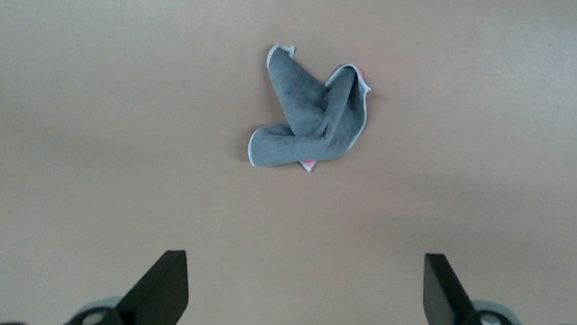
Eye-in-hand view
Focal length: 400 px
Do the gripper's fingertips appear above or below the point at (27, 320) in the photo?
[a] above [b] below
[a]
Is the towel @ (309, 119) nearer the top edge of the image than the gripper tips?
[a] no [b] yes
[b]
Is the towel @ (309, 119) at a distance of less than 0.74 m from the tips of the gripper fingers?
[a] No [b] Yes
[b]
